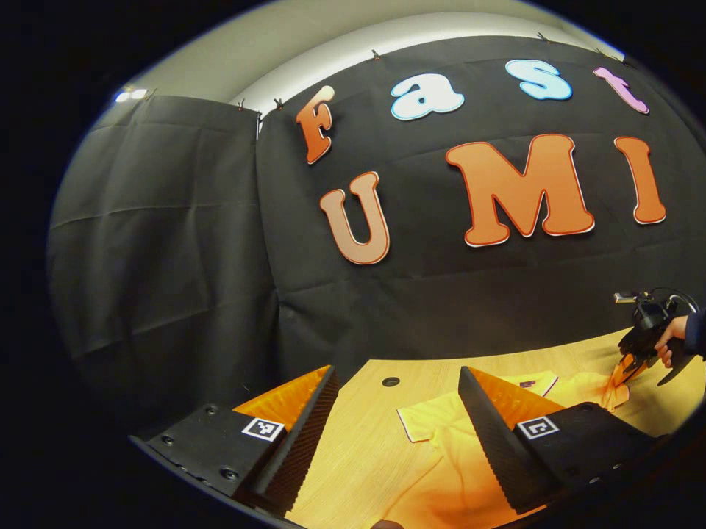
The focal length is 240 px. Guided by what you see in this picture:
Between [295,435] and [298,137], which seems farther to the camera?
[298,137]

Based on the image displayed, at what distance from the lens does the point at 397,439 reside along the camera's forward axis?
1.171ft

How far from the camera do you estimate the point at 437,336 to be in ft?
2.21

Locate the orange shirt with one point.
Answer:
(441, 455)

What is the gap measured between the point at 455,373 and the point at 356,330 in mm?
389

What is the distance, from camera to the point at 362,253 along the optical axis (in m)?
0.74

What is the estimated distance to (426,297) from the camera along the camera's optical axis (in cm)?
66.5

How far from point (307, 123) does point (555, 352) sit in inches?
50.28

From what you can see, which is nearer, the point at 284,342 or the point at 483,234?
the point at 483,234

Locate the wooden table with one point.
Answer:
[360,455]

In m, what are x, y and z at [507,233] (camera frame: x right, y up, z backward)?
(0.400, 0.098, -0.514)

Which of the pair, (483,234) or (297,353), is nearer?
(483,234)

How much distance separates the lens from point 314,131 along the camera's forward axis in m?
0.78

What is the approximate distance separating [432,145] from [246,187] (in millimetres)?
758

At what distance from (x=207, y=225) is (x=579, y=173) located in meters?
1.18

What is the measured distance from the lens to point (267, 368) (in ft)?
2.55

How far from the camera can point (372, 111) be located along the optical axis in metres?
0.63

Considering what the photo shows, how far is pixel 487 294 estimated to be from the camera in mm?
579

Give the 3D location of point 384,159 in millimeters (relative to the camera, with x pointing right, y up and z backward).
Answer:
(82, 364, -645)
